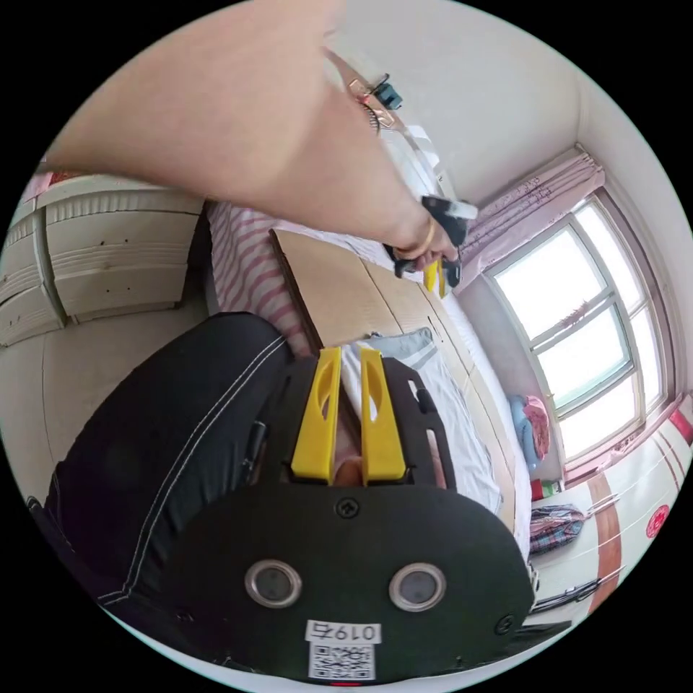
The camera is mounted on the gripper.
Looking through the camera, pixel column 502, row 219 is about 2.165 m away.
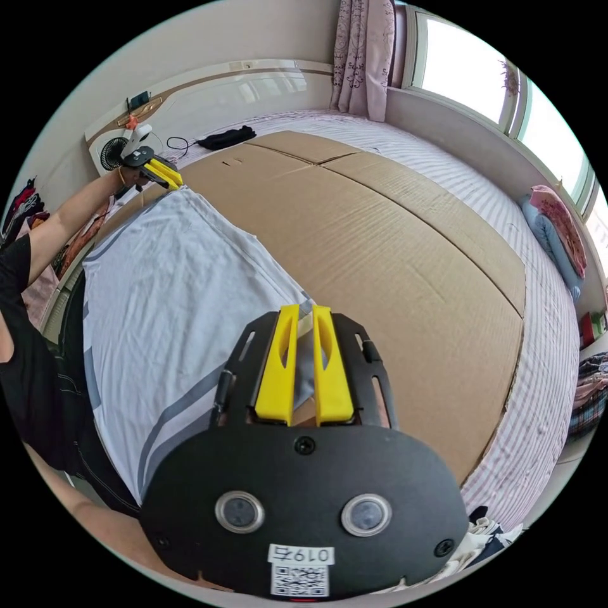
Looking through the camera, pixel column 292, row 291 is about 0.350 m away.
